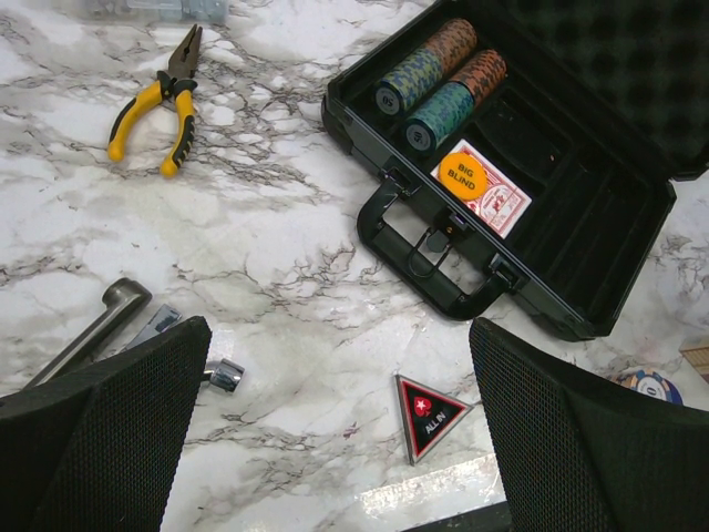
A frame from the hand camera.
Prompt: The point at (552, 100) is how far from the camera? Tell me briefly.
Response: Roughly 45.5 cm from the viewpoint.

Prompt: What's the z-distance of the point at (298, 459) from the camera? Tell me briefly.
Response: Around 31.5 cm.

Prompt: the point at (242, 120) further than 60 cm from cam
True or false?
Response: False

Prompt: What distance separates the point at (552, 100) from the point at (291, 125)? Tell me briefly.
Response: Looks like 27.6 cm.

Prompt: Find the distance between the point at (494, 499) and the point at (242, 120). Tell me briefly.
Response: roughly 38.8 cm

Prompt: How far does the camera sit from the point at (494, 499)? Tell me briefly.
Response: Estimated at 34.6 cm.

